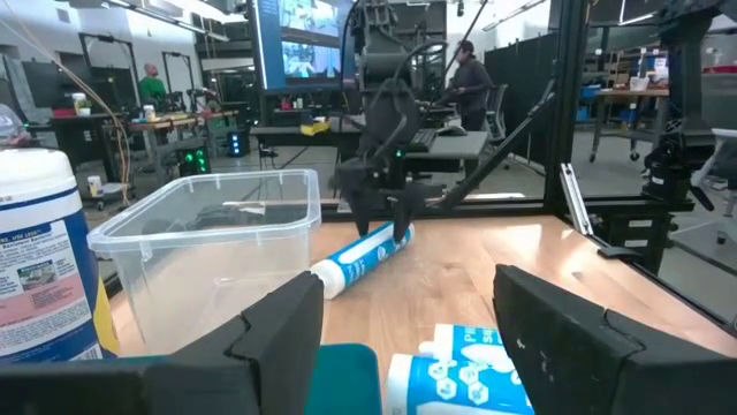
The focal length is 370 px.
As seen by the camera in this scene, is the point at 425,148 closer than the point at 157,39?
Yes

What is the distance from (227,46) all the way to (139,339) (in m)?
5.590

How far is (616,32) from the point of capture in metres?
4.739

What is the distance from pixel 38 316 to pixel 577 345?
0.376 m

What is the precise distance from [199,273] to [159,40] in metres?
5.697

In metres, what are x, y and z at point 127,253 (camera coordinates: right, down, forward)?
(-0.191, 0.033, 0.289)

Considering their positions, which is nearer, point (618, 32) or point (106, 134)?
point (106, 134)

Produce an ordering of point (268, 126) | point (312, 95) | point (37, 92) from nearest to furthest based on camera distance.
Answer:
point (268, 126) < point (312, 95) < point (37, 92)

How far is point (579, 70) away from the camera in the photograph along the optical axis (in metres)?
0.690

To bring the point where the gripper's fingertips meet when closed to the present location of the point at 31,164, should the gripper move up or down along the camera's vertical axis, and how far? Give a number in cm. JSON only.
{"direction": "up", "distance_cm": 5.5}

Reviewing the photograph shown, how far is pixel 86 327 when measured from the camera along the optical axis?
323mm

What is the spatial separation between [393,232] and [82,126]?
4492 mm

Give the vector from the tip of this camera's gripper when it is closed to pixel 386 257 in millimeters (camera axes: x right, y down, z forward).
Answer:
(13, 51, 457)

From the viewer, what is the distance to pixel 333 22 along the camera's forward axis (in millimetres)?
1566

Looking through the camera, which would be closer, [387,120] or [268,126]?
[387,120]

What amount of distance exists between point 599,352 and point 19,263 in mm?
369

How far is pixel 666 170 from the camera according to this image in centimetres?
75.1

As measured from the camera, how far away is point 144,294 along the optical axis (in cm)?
30.8

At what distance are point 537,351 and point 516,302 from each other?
1.2 centimetres

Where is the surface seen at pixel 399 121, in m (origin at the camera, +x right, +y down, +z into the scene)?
(0.036, -0.118, 0.491)

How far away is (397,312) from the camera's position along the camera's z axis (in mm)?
450

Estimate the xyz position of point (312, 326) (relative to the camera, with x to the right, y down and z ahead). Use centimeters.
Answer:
(-1.4, 2.8, 9.1)

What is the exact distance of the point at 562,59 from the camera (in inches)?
27.07

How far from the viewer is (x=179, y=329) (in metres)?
0.328

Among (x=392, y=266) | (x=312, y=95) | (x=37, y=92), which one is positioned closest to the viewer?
(x=392, y=266)

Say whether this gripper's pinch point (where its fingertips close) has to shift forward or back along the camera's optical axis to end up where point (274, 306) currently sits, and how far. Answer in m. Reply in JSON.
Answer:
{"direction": "back", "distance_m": 0.031}

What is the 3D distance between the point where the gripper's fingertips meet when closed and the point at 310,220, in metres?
0.216
